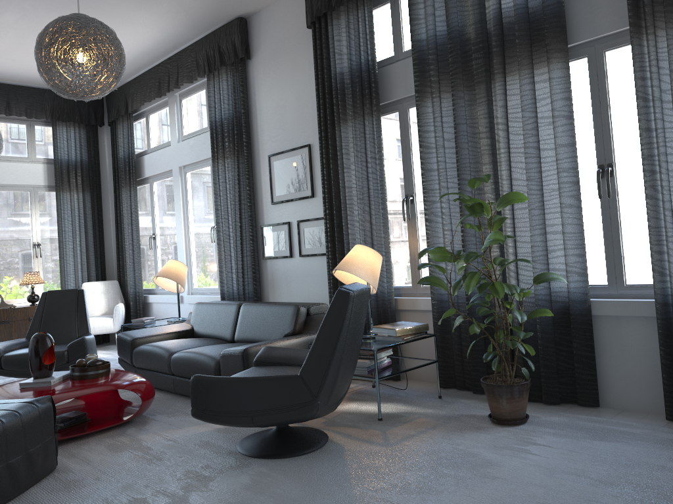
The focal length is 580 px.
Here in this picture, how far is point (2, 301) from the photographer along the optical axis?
259 inches

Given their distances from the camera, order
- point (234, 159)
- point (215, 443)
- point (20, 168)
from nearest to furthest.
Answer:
point (215, 443) < point (234, 159) < point (20, 168)

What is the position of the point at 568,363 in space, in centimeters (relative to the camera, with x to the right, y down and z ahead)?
(135, 79, 339)

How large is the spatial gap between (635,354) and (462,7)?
7.79ft

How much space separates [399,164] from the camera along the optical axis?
14.5ft

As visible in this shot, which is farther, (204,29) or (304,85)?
(204,29)

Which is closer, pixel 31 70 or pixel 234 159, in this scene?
pixel 234 159

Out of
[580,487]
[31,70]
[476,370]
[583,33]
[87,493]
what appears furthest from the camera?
[31,70]

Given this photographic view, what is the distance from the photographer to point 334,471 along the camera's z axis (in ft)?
8.57

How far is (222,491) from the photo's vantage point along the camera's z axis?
2.47 m

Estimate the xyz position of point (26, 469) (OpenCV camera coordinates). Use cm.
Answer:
(-141, 110, 266)

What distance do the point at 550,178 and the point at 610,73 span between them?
0.66 m

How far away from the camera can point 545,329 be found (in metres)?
3.40

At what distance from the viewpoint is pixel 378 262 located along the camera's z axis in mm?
3832

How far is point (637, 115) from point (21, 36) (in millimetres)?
5494

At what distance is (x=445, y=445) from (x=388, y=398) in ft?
3.28

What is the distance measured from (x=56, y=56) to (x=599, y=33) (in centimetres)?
308

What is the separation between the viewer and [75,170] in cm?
754

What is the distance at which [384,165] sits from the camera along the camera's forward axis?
452cm

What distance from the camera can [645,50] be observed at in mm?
3016

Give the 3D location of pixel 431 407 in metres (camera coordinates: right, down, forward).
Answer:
(0.57, 1.09, 3.52)

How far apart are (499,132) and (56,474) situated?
307 cm

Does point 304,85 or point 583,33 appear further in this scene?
point 304,85
